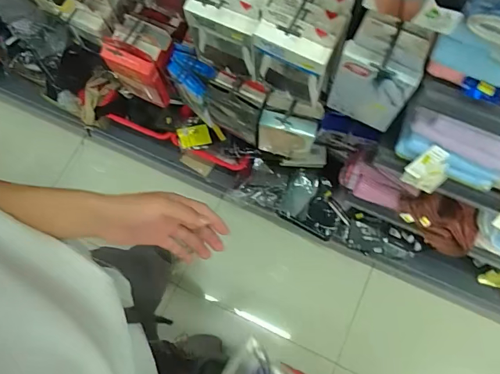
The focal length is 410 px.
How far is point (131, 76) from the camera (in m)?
1.05
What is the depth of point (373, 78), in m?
0.68
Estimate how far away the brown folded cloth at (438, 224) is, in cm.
106.3
